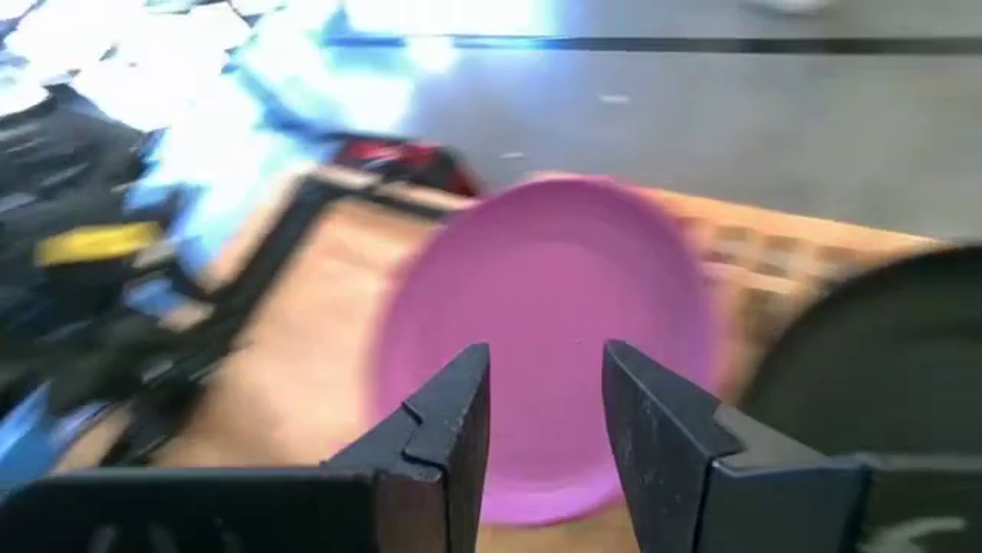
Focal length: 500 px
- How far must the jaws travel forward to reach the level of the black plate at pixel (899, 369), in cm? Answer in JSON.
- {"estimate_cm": 9.2}
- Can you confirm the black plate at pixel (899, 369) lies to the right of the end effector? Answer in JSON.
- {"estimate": true}
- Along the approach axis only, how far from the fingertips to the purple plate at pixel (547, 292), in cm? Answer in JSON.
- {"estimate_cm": 17.3}
